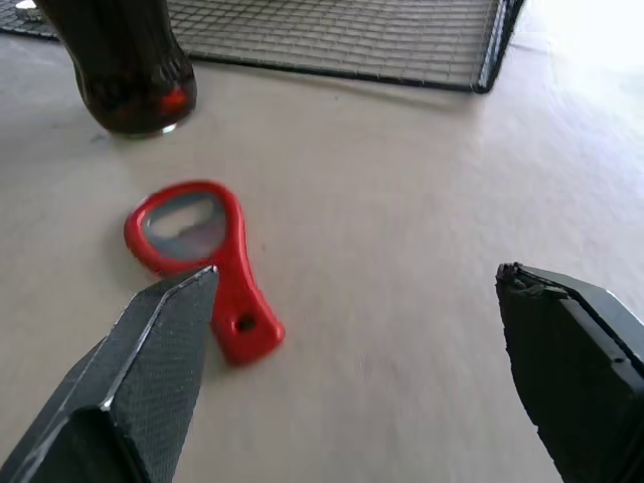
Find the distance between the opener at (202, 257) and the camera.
Depth: 145 mm.
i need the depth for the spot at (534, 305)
Estimated at 80 mm.
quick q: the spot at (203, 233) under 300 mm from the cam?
yes
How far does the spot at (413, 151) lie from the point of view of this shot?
That's 181 mm.
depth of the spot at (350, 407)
110 mm from the camera.
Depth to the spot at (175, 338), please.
Estimated at 75 mm.
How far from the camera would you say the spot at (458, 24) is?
263 mm or so.
